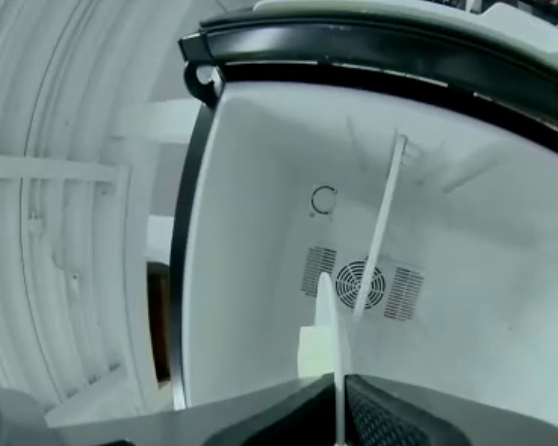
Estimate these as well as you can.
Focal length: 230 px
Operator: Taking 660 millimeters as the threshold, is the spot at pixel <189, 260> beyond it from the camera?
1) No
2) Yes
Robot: 1
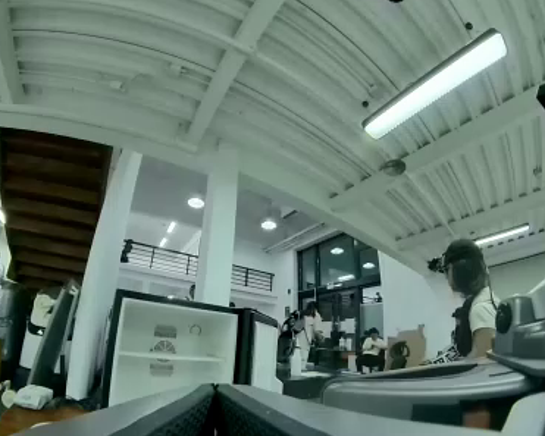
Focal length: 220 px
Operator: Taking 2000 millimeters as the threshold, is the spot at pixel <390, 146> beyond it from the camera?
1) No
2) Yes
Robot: 2
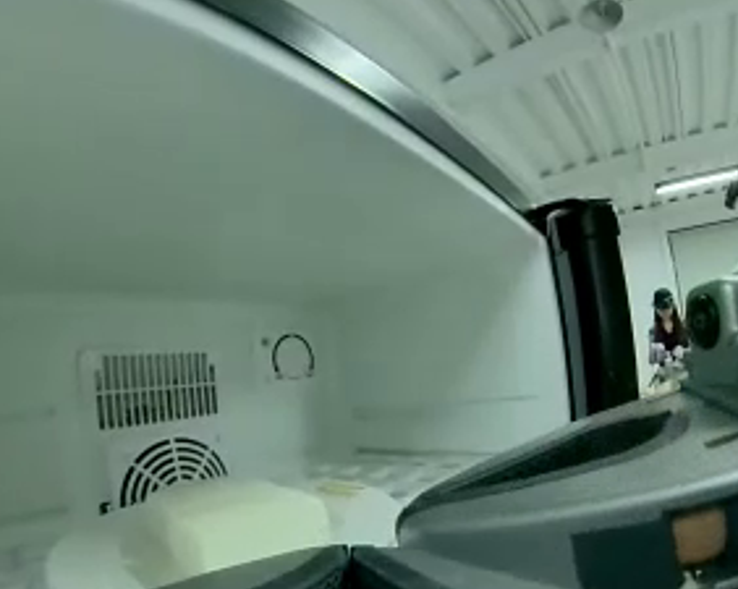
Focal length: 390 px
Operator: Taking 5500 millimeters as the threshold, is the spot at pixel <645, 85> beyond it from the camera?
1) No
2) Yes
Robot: 1
